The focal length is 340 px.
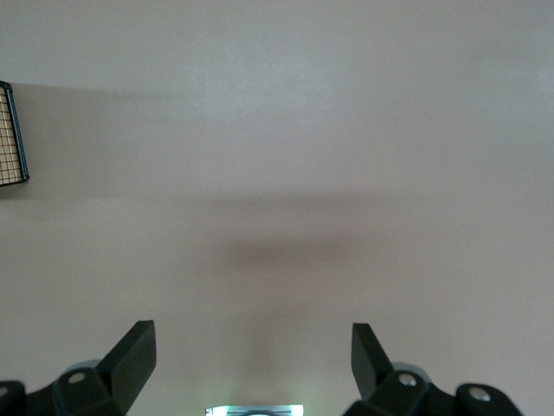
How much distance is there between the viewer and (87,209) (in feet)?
1.883

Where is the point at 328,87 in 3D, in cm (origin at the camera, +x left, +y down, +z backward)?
(-8.0, -19.6, -54.1)

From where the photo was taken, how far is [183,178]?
56.6 cm

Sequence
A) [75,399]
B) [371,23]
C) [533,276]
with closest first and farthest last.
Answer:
[75,399], [371,23], [533,276]

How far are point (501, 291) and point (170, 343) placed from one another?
63.7 centimetres

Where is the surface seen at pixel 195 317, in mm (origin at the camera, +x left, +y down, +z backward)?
(157, 202, -623)

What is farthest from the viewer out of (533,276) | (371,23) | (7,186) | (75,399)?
(533,276)

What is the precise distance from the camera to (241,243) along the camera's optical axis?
59.4cm

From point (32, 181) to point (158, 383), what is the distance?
43.9 centimetres

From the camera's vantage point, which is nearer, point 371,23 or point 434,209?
point 371,23

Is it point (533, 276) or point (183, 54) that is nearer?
point (183, 54)

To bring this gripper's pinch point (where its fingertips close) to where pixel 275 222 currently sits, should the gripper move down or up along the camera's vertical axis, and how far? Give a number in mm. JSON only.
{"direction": "up", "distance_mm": 37}

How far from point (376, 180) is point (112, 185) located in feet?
1.484

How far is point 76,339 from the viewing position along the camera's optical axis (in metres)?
0.627

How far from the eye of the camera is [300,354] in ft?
2.121

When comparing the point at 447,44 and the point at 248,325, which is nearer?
the point at 447,44

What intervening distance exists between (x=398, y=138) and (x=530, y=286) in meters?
0.387

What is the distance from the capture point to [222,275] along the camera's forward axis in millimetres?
607

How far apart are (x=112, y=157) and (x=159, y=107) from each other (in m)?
0.116

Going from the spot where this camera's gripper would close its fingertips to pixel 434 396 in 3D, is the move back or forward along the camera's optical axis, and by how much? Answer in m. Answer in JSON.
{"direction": "back", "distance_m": 0.061}

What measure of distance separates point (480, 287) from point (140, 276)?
2.070ft

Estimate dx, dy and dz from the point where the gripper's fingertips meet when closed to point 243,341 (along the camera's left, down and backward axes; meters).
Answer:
(0.057, 0.191, -0.473)

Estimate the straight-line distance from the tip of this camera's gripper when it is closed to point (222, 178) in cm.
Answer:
42.8

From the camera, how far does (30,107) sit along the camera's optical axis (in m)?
0.536

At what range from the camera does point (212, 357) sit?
0.643m

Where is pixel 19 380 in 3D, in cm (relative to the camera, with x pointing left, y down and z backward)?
(50.1, 33.1, -64.2)

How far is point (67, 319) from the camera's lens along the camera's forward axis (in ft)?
2.027
